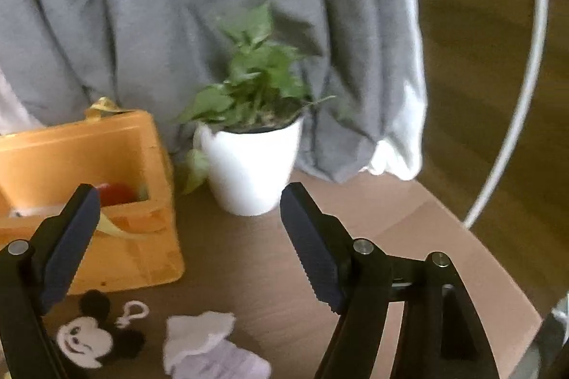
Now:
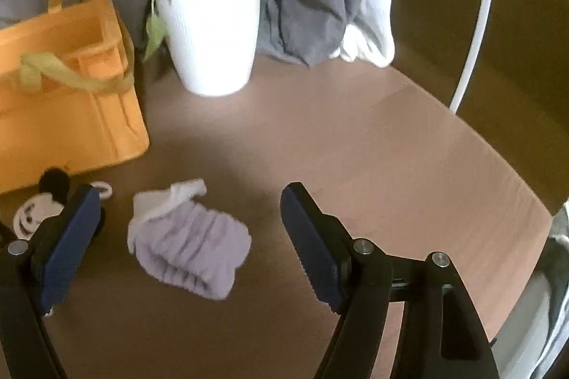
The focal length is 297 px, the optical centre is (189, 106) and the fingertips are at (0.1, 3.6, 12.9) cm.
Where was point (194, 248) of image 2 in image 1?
out of view
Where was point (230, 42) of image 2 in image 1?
[267, 174]
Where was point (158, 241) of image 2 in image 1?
[194, 375]
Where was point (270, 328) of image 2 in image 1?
out of view
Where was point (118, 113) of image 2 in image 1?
[157, 248]
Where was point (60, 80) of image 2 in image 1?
[106, 233]
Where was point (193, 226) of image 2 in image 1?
[225, 362]
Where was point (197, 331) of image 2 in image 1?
out of view
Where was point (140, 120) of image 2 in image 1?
[177, 251]
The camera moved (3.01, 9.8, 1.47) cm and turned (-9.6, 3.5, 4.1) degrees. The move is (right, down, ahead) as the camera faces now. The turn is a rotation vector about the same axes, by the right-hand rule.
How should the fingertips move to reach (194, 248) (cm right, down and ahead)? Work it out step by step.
In image 1: out of view, so can't triangulate
Estimated depth: about 18.9 cm
Right of the camera: about 0.3 cm
Down from the camera: about 9.9 cm
From the fingertips = (right, down, depth) - fingertips = (0.3, 9.9, 18.9) - (0.1, 3.6, 12.9) = (0.2, 6.3, 6.0) cm
Between the fingers? no
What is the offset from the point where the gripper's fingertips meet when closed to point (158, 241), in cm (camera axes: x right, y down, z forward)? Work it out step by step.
In image 1: (194, 375)
Lens distortion: too large to triangulate
Estimated depth: about 19.2 cm
Right of the camera: about -2.2 cm
Down from the camera: about 9.5 cm
From the fingertips = (right, down, depth) - fingertips = (-2.2, 9.5, 19.2) - (0.1, 3.6, 12.9) = (-2.3, 5.9, 6.3) cm
Between the fingers? no
